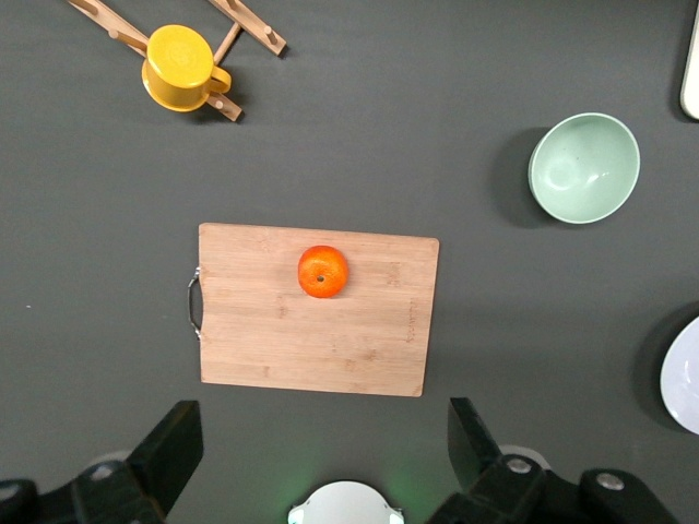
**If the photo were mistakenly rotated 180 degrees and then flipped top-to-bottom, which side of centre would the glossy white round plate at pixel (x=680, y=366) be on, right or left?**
Left

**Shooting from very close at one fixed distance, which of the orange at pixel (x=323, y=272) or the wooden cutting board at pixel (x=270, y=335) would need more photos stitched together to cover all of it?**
The wooden cutting board

